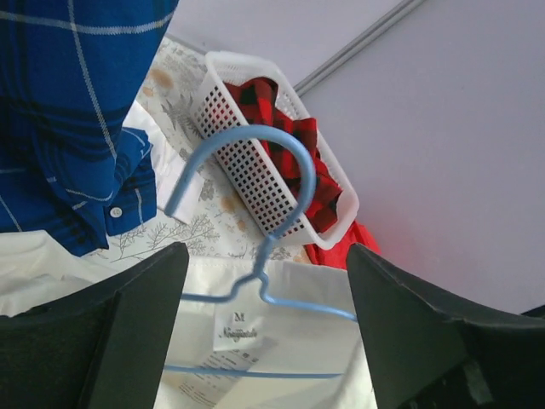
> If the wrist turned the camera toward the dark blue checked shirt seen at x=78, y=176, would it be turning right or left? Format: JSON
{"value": "left"}
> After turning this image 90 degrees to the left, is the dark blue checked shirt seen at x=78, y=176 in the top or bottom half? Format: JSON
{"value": "bottom"}
